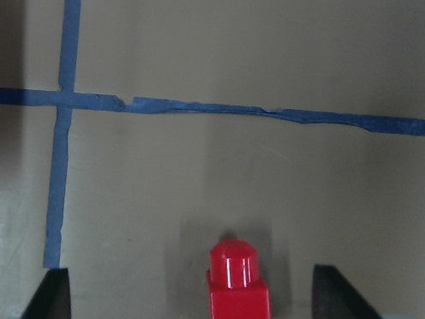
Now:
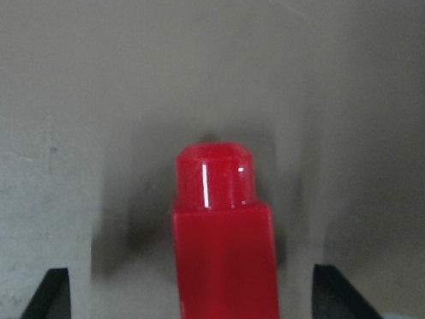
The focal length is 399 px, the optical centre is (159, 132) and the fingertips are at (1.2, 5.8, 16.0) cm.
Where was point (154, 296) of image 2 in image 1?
out of view
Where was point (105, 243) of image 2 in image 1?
[162, 302]
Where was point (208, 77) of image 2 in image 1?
[228, 196]
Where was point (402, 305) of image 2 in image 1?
out of view
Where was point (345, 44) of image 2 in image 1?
[316, 177]
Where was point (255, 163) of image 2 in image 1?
[258, 254]
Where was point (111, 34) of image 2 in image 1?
[167, 168]
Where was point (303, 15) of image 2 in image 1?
[289, 159]
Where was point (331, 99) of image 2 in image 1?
[306, 211]
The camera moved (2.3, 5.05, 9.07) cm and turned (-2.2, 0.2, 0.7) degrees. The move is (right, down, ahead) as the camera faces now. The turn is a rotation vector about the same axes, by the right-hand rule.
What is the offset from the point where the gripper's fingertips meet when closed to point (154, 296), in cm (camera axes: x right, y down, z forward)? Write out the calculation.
Match in image 1: out of view, so can't triangulate
Estimated depth ≈ 15.8 cm
Right of the camera = (x − centre x) × depth / focal length = (154 − 159) × 15.8 / 399 = -0.2 cm
Down from the camera = (y − centre y) × depth / focal length = (296 − 132) × 15.8 / 399 = 6.5 cm
Offset = (right, down, depth) − fingertips = (-0.2, 6.5, 15.8) − (1.2, 5.8, 16.0) = (-1.4, 0.7, -0.2) cm
Between the fingers? yes
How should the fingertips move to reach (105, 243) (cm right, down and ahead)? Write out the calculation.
Match in image 1: (162, 302)
Lens distortion: small
With the camera's turn undone = (162, 302) rotated by (2.2, -0.2, -0.7) degrees = (163, 284)
Disparity in x = 163 − 105 = 58 px
Pixels from centre = 163 − 159 = 4 px
Depth = (focal length × move right − pixels from centre × move ahead) / disparity = (399 × 2.3 − 4 × 9.07) / 58 = (917.7 − 36.28) / 58 = 881.42 / 58 = 15.2 cm
Right of the camera = (x − centre x) × depth / focal length = (105 − 159) × 15.2 / 399 = -2.1 cm
Down from the camera = (y − centre y) × depth / focal length = (243 − 132) × 15.2 / 399 = 4.2 cm
Offset = (right, down, depth) − fingertips = (-2.1, 4.2, 15.2) − (1.2, 5.8, 16.0) = (-3.3, -1.6, -0.8) cm
Between the fingers? maybe
